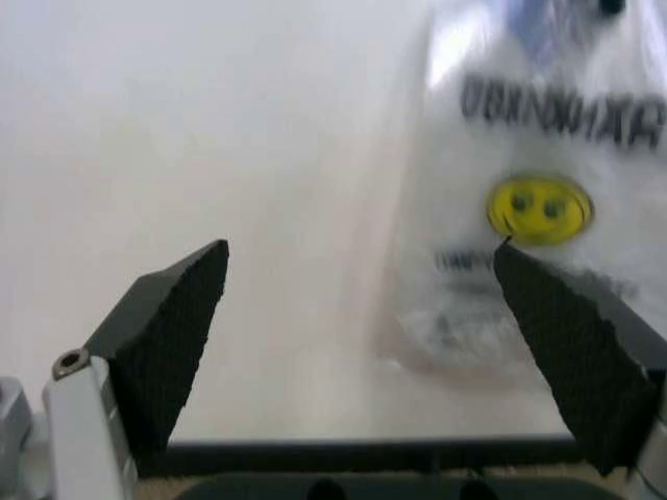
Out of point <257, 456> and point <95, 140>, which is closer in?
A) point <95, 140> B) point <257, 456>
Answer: A
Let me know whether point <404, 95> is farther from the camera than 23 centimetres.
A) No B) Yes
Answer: B
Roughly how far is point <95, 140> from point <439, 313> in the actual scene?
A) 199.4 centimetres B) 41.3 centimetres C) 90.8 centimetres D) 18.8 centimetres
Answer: B
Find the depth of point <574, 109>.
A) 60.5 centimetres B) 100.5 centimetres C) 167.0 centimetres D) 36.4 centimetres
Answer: D
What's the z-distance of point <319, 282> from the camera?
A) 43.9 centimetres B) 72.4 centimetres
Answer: A
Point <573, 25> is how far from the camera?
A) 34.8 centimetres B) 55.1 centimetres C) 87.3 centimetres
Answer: A
